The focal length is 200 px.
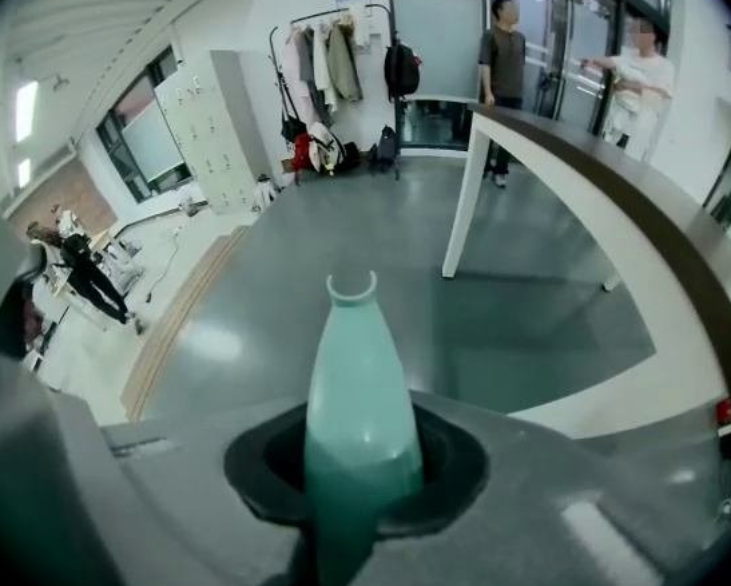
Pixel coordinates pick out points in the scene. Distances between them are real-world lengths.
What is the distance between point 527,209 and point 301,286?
5.902 feet

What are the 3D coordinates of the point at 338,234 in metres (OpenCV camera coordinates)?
(-0.174, -0.380, 1.272)

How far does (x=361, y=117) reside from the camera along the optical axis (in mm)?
1617

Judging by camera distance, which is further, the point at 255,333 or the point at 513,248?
the point at 513,248

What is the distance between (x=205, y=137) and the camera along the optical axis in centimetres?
142.9

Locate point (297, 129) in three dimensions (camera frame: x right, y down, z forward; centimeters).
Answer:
(-67.5, -162.4, 158.6)

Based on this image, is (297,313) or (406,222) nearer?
(297,313)

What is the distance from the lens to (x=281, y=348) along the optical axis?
0.851 m

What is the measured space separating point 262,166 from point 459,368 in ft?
8.929

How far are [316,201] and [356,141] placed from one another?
92.8 cm

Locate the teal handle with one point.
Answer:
(352, 394)

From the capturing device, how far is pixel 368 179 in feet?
5.749

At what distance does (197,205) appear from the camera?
101.49 inches

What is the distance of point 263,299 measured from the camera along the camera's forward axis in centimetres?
102.5

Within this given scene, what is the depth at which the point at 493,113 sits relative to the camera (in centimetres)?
29.9

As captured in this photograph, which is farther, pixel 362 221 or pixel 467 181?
pixel 362 221

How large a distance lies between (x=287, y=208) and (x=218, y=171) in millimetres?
1230

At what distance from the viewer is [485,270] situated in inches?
38.78
